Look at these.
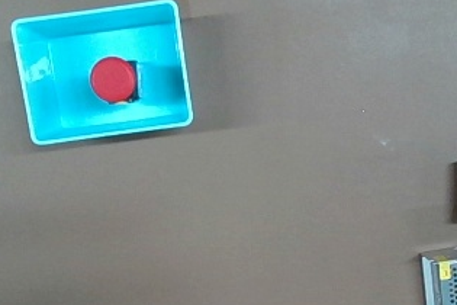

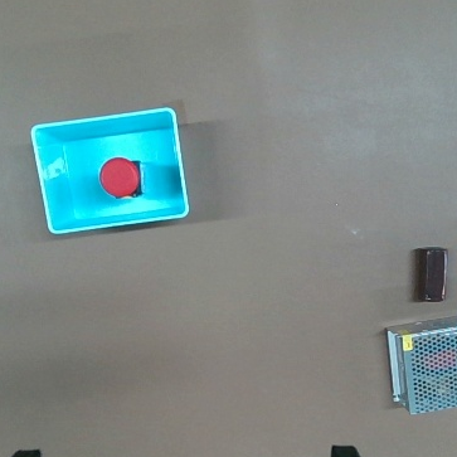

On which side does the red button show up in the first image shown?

Left.

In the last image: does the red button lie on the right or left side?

Left.

